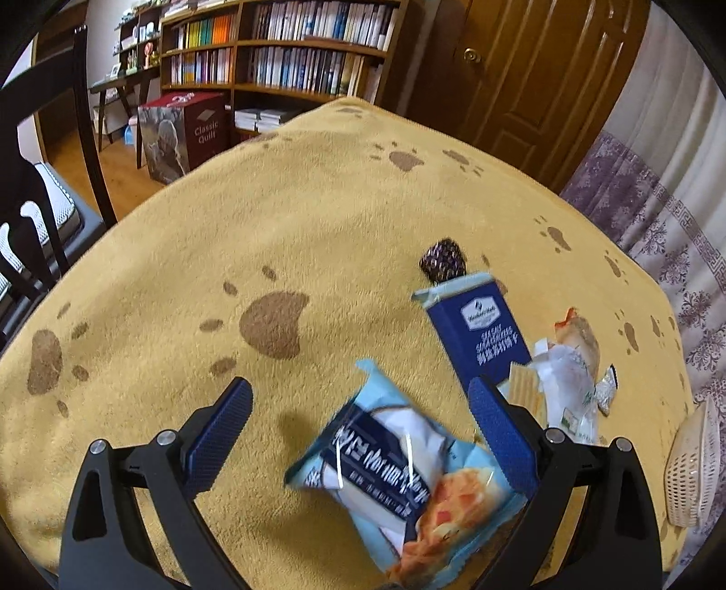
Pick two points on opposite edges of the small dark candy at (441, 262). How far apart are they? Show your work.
Actual size: about 3.1 cm
Edge pixels: (423, 272), (462, 252)
Size in the image = sqrt((462 - 423)^2 + (272 - 252)^2) = 44 px
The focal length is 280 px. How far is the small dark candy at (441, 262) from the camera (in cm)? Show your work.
Depth = focal length * actual size / size in the image = 280 * 3.1 / 44 = 19.7 cm
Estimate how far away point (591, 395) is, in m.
0.128
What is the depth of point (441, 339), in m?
0.156
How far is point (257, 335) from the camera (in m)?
0.141
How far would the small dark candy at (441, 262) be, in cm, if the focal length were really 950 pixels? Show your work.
Depth = focal length * actual size / size in the image = 950 * 3.1 / 44 = 66.9 cm
